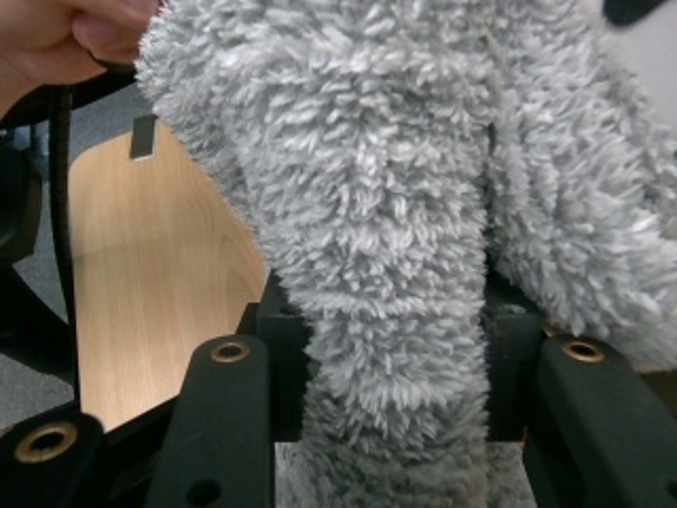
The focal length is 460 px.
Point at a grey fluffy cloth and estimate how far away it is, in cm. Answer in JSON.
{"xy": [392, 212], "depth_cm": 6.9}
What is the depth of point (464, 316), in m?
0.073
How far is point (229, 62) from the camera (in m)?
0.067
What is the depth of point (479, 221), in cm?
7.4
